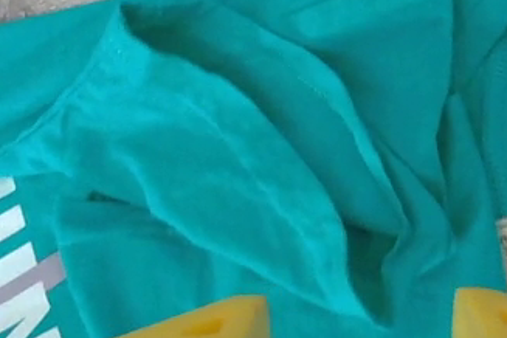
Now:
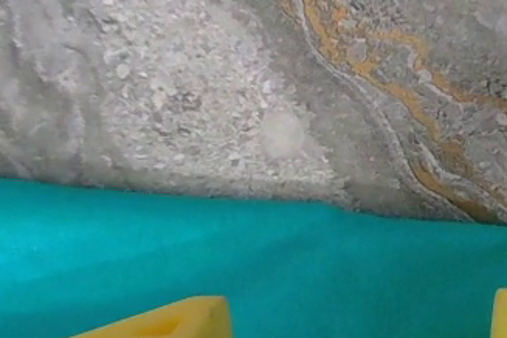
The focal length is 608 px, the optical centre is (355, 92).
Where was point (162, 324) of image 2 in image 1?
on the gripper
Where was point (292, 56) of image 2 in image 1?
out of view
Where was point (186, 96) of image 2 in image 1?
out of view
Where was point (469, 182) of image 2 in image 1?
out of view
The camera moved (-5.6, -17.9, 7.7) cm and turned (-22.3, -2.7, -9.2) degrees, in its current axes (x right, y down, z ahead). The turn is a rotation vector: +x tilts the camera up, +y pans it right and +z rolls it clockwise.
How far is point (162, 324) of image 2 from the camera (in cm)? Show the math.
Same point in image 1: it moves with the camera, so can't triangulate
Estimated depth: about 8.1 cm
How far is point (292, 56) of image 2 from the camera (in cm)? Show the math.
Same point in image 1: out of view, so can't triangulate
Estimated depth: about 15.0 cm
